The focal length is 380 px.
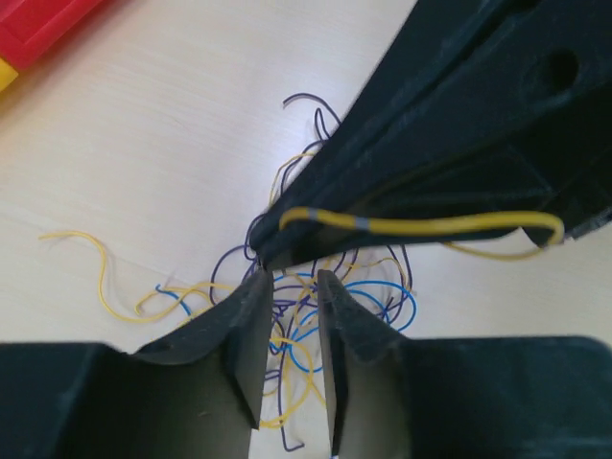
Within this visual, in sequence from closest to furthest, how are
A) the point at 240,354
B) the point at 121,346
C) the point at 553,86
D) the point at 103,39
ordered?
the point at 553,86
the point at 240,354
the point at 121,346
the point at 103,39

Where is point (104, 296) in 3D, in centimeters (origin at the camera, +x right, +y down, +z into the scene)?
(-14.8, 4.9, 27.4)

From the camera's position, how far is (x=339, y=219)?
8.9cm

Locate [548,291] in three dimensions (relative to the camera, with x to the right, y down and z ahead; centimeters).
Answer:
(18.8, 4.8, 28.7)

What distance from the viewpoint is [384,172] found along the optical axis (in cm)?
8.0

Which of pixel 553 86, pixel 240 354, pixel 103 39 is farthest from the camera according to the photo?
pixel 103 39

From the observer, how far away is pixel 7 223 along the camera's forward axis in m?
0.277

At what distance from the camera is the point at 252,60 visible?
0.298 m

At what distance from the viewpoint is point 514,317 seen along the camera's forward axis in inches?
11.16

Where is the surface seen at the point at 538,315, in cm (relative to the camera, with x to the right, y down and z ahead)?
(17.9, 6.6, 28.4)

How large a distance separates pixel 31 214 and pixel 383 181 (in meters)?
0.297

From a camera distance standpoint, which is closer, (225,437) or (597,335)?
(225,437)

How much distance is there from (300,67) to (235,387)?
10.73 inches

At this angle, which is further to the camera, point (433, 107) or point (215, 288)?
point (215, 288)

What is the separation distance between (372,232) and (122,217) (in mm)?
236

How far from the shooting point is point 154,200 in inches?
11.15

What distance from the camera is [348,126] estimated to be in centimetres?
8.6

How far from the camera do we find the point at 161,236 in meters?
0.280

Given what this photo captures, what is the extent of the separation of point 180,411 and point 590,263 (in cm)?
33.8

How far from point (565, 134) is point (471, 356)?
0.241ft

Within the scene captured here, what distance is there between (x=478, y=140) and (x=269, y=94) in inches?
9.88

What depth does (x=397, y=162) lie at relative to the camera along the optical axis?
78 millimetres

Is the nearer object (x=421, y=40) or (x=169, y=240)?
(x=421, y=40)
